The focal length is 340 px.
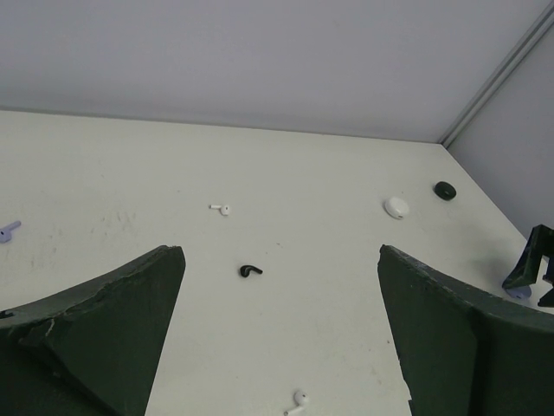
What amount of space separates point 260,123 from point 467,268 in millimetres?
500

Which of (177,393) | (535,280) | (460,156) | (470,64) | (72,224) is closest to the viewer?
(177,393)

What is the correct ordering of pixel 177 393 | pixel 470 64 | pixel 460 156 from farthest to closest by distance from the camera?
pixel 460 156 → pixel 470 64 → pixel 177 393

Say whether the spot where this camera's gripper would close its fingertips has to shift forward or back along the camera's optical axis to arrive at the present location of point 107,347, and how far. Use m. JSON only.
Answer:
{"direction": "back", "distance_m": 0.061}

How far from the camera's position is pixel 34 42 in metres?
0.49

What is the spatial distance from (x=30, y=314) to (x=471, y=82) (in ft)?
3.24

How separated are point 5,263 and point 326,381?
15.52 inches

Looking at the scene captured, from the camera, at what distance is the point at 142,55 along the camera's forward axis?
0.55m

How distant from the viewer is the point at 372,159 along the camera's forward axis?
0.78 meters

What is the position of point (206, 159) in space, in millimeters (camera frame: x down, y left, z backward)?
(-90, 124, -595)

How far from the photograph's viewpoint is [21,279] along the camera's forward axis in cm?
37.0

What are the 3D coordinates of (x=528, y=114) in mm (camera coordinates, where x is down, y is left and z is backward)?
(-228, -593, -793)

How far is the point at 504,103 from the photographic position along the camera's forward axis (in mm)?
839

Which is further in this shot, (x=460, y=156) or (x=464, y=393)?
(x=460, y=156)

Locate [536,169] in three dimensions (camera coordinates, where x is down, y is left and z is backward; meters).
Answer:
(-0.098, -0.603, -0.781)

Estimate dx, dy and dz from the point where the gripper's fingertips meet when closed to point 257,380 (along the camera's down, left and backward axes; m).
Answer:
(0.172, 0.022, -0.232)

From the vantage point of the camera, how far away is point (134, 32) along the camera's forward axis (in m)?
0.52

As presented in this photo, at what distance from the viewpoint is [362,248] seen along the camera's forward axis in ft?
1.89

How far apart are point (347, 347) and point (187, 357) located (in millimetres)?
205

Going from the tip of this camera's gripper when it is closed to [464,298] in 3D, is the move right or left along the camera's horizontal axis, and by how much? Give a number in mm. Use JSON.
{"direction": "right", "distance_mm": 48}

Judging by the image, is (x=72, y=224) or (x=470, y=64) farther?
(x=470, y=64)

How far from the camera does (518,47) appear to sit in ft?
2.58

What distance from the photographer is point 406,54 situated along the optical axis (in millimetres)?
705

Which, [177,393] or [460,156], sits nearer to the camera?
[177,393]

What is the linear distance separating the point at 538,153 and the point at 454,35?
33.7cm

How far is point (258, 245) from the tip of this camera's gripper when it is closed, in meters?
0.36

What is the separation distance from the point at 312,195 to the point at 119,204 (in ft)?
1.06
